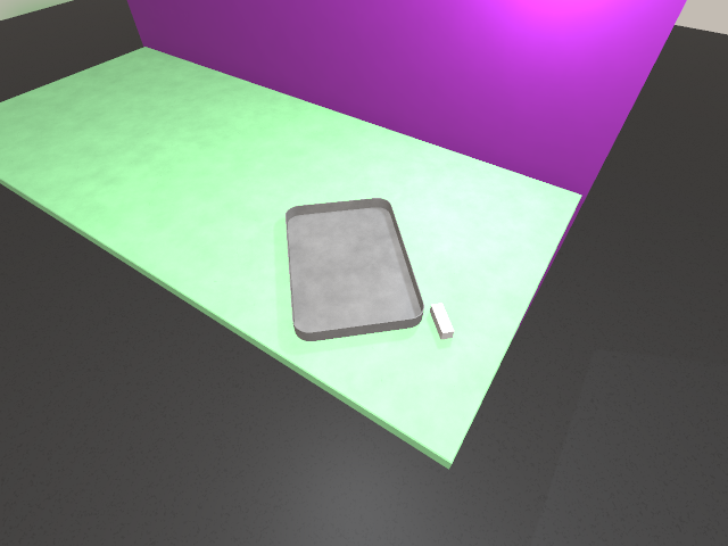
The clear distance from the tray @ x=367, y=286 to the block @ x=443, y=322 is 14 millimeters.
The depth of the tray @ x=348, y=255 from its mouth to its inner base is 28 millimeters.
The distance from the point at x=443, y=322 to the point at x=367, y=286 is 171 millimeters.
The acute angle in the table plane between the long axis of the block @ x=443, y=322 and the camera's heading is 13 deg.
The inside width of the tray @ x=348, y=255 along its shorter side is 241 millimeters.
